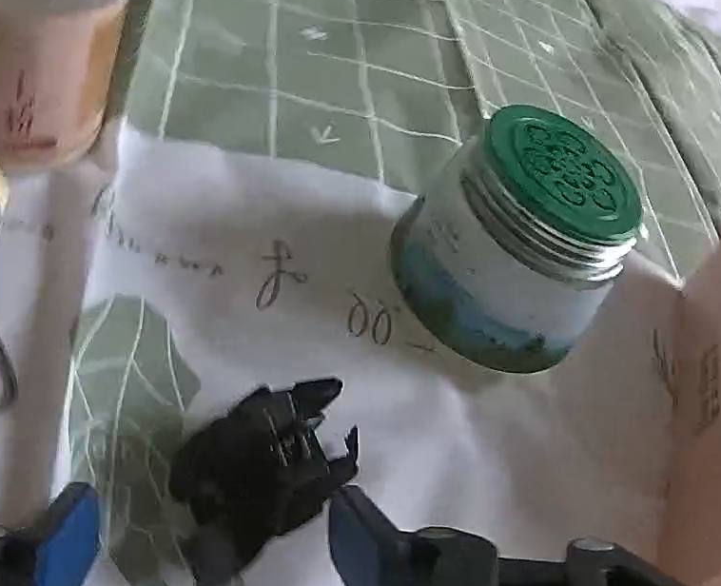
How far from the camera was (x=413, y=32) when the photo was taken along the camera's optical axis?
0.419 m

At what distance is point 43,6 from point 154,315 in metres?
0.107

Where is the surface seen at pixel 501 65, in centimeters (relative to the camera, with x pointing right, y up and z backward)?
(9.7, 14.8, -44.4)

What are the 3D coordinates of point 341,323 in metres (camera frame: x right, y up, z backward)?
(-0.007, -0.011, -0.252)

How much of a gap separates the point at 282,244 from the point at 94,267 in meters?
0.074

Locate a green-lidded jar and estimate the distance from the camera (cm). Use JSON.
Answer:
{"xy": [519, 243], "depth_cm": 22.8}

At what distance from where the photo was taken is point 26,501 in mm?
166

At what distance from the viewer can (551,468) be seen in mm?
247

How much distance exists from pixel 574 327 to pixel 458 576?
0.590 feet

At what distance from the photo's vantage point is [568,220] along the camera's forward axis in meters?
0.221

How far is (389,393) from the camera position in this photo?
240 millimetres

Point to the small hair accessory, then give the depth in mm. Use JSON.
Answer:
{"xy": [263, 466], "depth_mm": 172}

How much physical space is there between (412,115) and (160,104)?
13.1cm

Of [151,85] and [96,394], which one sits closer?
[96,394]

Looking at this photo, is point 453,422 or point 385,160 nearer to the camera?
point 453,422

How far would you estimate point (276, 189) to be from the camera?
28.4 cm

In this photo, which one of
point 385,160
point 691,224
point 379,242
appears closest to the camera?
point 379,242

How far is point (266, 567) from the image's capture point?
0.602 feet

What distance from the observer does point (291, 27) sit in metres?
0.376
